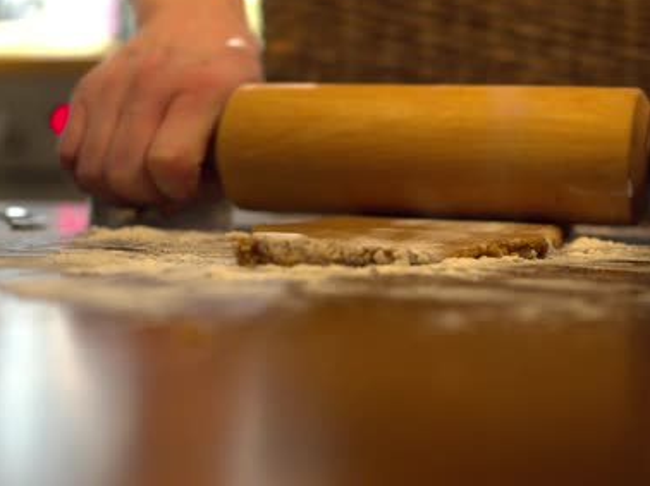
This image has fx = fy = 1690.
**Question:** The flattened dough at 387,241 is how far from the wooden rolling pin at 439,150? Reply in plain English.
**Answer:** About 13.6 centimetres.

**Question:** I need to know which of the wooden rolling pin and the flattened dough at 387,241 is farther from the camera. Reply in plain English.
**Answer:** The wooden rolling pin is farther.

